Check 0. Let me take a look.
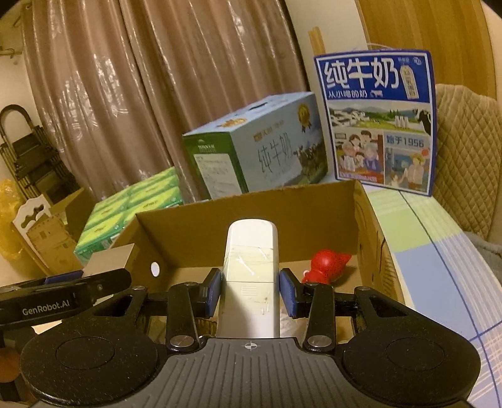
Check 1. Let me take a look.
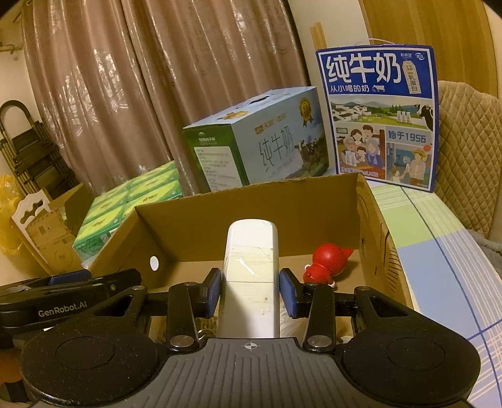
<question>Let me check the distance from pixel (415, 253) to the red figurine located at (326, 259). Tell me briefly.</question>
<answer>It comes to 147 mm.</answer>
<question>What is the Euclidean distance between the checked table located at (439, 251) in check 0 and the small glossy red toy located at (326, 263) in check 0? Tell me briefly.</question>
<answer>About 193 mm apart.</answer>
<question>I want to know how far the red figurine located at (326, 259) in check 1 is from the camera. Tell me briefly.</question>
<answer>It's roughly 278 mm from the lens.</answer>
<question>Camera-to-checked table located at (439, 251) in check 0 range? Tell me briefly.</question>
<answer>Maybe 269 mm.</answer>
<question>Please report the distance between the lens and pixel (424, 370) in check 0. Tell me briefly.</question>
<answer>37 mm.</answer>
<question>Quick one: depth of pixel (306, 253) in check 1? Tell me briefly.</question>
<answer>341 mm or so.</answer>
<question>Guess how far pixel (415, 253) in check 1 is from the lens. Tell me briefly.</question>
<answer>Approximately 280 mm.</answer>
